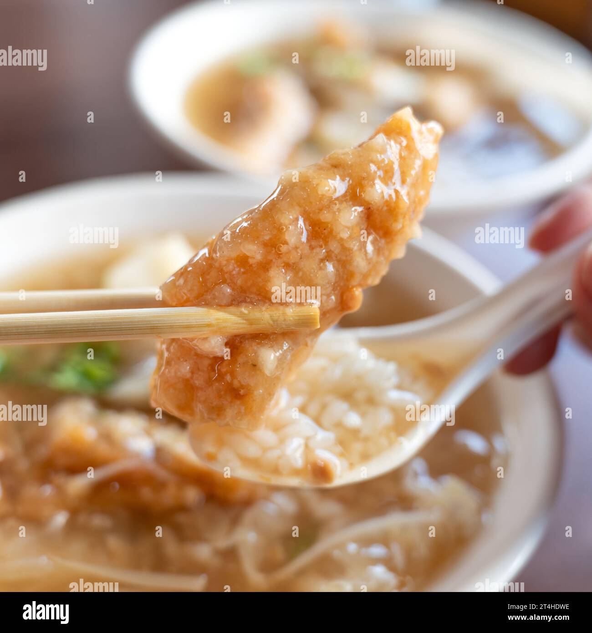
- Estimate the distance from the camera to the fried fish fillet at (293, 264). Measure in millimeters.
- 192 mm
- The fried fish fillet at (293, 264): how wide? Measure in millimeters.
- 26 mm
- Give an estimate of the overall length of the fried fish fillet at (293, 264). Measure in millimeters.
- 70 mm
